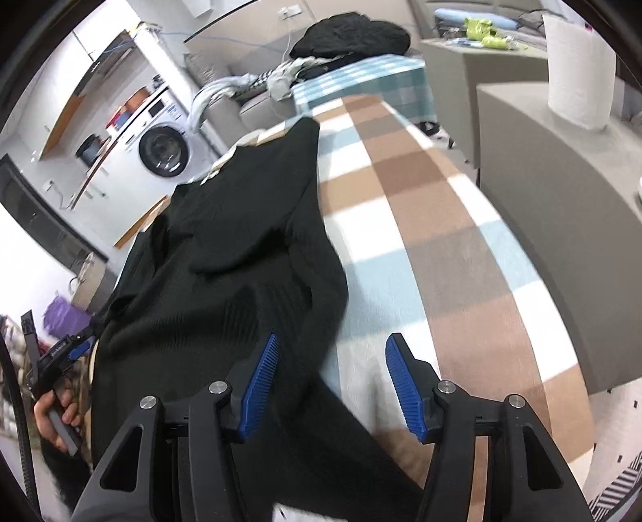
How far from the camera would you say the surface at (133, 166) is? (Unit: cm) 163.9 cm.
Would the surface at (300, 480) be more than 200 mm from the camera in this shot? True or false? False.
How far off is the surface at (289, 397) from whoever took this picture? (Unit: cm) 14.6 cm.
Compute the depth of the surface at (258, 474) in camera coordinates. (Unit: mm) 124 mm.
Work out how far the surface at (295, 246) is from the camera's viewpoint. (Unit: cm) 22.5 cm.
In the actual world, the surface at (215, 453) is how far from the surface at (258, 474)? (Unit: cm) 13.1 cm.
